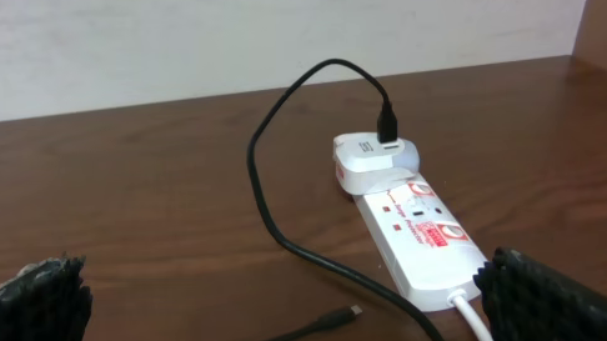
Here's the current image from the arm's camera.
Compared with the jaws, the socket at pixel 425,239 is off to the right.
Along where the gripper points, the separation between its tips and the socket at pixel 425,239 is 17.2 cm.
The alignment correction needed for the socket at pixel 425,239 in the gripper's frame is 11.2 cm to the right and 11.7 cm down.
